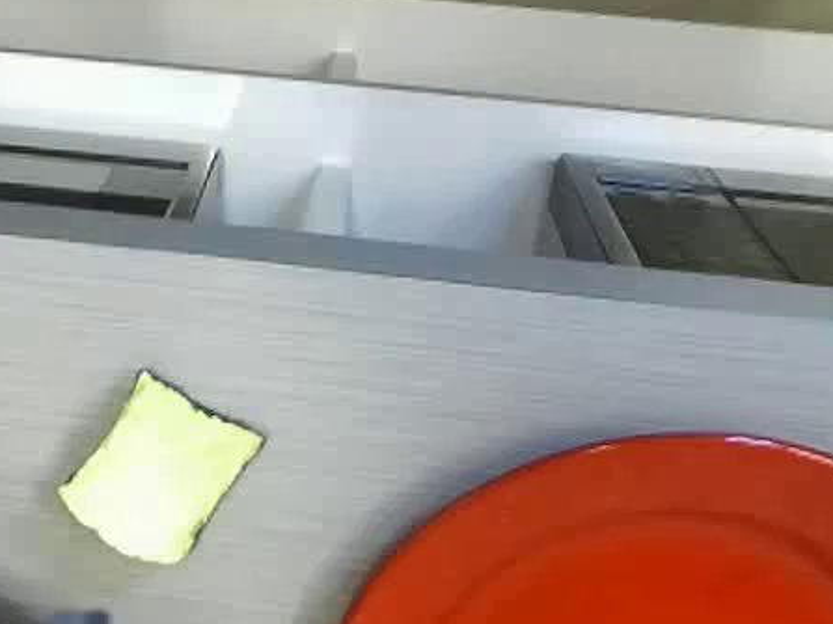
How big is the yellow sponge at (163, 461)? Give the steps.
Physical size: about 6.7 cm
Opposite edges: (107, 544), (203, 404)
Apparent size = sqrt((203 - 107)^2 + (544 - 404)^2) = 170 px
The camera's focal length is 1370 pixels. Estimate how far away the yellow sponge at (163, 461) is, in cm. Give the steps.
Depth = focal length * physical size / apparent size = 1370 * 6.7 / 170 = 54.0 cm
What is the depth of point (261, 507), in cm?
53.5
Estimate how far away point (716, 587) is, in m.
0.520
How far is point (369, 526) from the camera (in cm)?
53.3
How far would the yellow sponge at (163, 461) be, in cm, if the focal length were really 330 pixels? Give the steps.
Depth = focal length * physical size / apparent size = 330 * 6.7 / 170 = 13.0 cm
